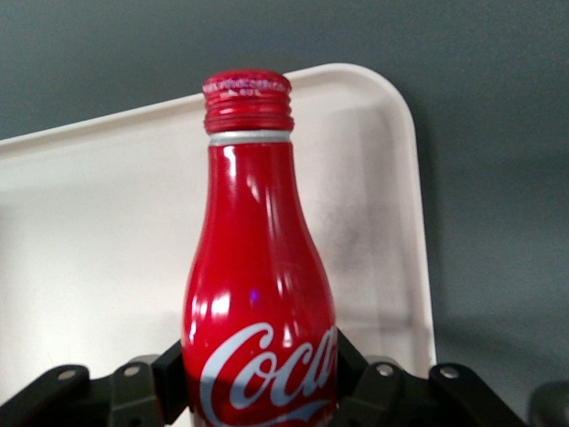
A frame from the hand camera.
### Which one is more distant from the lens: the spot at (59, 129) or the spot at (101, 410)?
The spot at (59, 129)

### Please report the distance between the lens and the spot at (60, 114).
Around 0.242 meters

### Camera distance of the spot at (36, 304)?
Around 0.268 meters

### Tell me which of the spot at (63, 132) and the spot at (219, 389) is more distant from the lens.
The spot at (63, 132)

